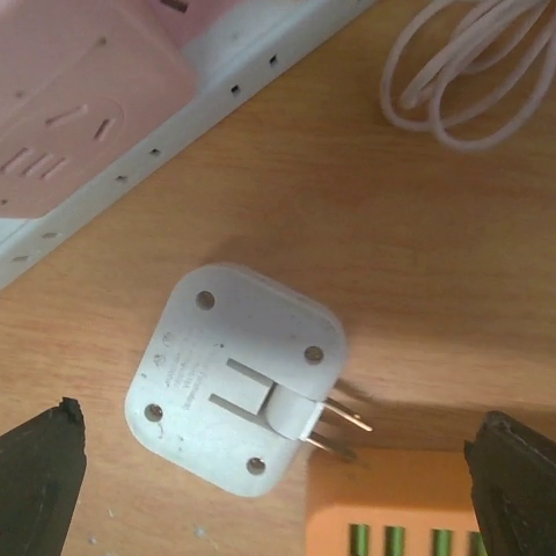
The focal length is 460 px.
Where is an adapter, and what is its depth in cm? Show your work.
Pixel: (243, 361)
Edges: (211, 481), (303, 297)
Apparent size = sqrt((303 - 211)**2 + (481 - 297)**2) = 206 px
Physical size ~ 6.5 cm
Depth = focal length * physical size / apparent size = 460 * 6.5 / 206 = 14.5 cm
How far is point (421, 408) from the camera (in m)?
0.147
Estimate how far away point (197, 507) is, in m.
0.160
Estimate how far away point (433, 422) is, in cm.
14.7
